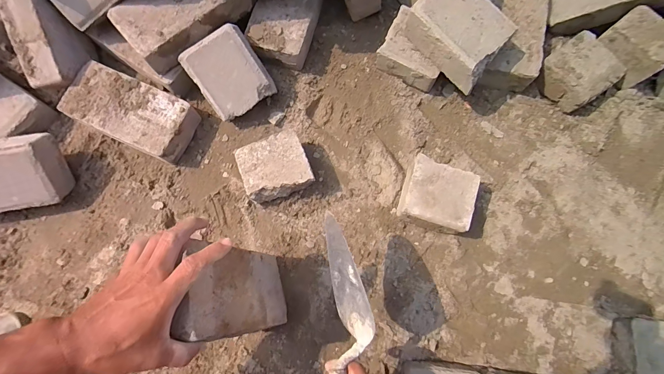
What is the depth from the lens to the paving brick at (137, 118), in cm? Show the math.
Edge pixels: (71, 83), (192, 139)
Actual size parallel to the image plane ~ 23.8 cm
Size in the image = sqrt((192 - 71)**2 + (139 - 83)**2) = 133 px
Focal length ~ 330 px
Distance = focal length * actual size / size in the image = 330 * 23.8 / 133 = 59.1 cm
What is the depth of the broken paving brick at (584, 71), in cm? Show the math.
Edge pixels: (545, 96), (608, 49)
Actual size parallel to the image plane ~ 14.3 cm
Size in the image = sqrt((608 - 545)**2 + (96 - 49)**2) = 79 px
Distance = focal length * actual size / size in the image = 330 * 14.3 / 79 = 59.7 cm
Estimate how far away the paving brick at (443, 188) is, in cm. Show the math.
Edge pixels: (403, 183), (474, 210)
Actual size parallel to the image plane ~ 12.7 cm
Size in the image = sqrt((474 - 403)**2 + (210 - 183)**2) = 76 px
Distance = focal length * actual size / size in the image = 330 * 12.7 / 76 = 55.1 cm
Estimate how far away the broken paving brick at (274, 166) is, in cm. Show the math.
Edge pixels: (242, 180), (306, 154)
Actual size parallel to the image plane ~ 11.6 cm
Size in the image = sqrt((306 - 242)**2 + (180 - 154)**2) = 69 px
Distance = focal length * actual size / size in the image = 330 * 11.6 / 69 = 55.5 cm
